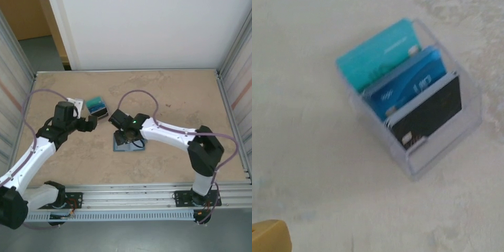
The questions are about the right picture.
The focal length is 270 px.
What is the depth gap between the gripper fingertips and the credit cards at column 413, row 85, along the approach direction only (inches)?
7.2 inches
